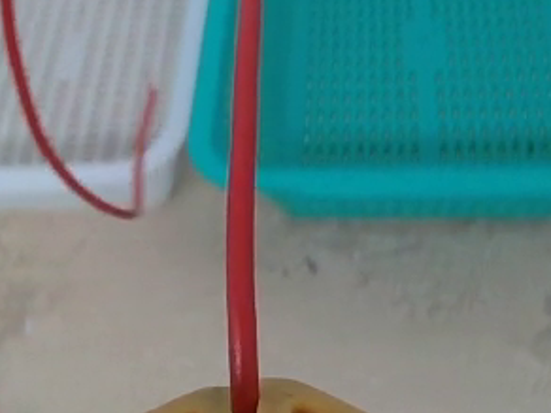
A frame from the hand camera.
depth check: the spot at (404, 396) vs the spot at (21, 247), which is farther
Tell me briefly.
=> That would be the spot at (21, 247).
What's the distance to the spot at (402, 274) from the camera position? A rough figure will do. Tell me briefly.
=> Around 46 centimeters.
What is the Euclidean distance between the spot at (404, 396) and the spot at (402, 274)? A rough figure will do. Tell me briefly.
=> roughly 7 centimeters
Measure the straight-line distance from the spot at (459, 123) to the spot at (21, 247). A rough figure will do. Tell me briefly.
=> Close to 31 centimeters.
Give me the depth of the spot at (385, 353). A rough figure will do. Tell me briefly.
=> Estimated at 43 centimeters.
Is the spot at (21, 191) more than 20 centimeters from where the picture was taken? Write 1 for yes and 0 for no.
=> 1
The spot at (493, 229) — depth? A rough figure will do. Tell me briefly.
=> The depth is 46 centimeters.
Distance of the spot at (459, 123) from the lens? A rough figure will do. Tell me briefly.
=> Estimated at 50 centimeters.
